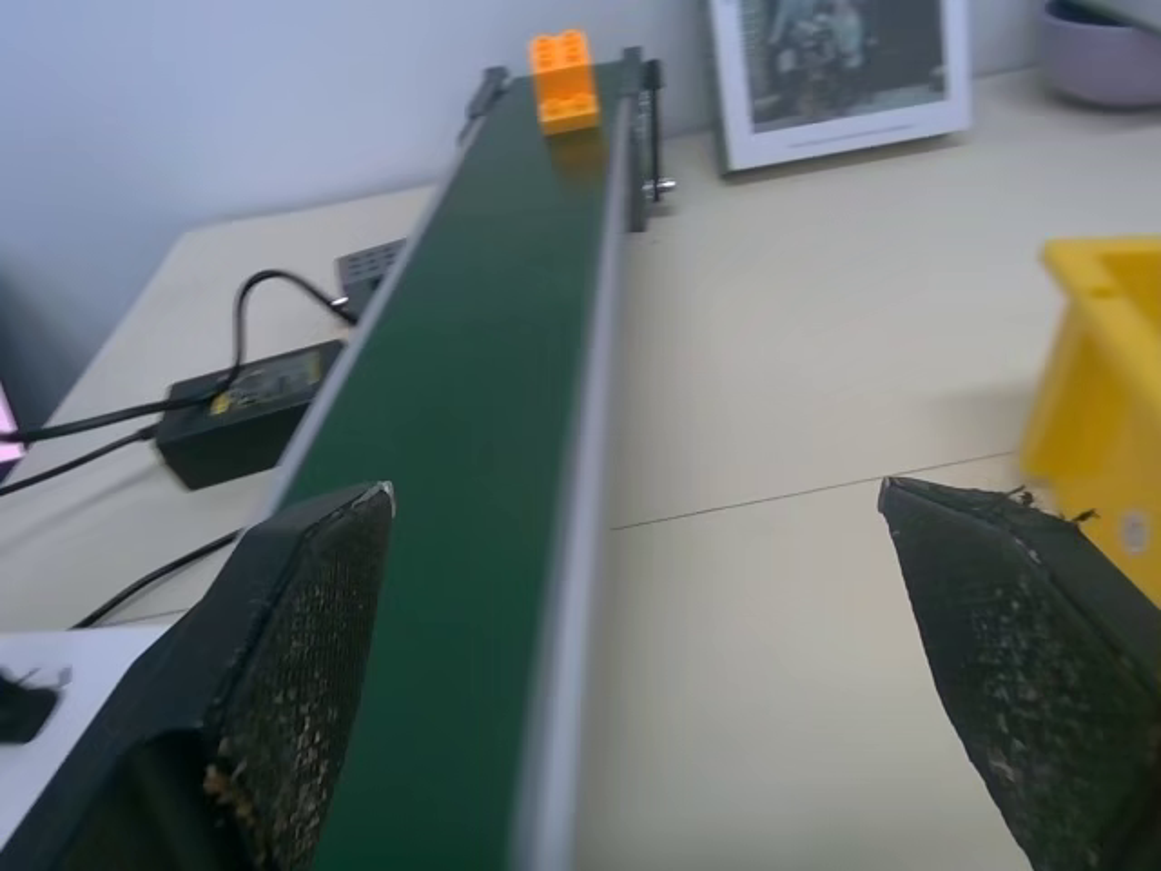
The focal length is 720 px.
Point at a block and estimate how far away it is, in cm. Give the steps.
Pixel: (563, 64)
Edge pixels: (556, 34), (571, 129)
Apparent size = sqrt((571 - 556)^2 + (129 - 34)^2) = 96 px
Physical size: about 5.4 cm
Distance from the camera = focal length * physical size / apparent size = 720 * 5.4 / 96 = 40.5 cm
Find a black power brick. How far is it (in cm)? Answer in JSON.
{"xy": [231, 436], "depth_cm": 33.0}
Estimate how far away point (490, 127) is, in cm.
43.8
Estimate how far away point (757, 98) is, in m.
0.462
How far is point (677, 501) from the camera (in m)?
0.279
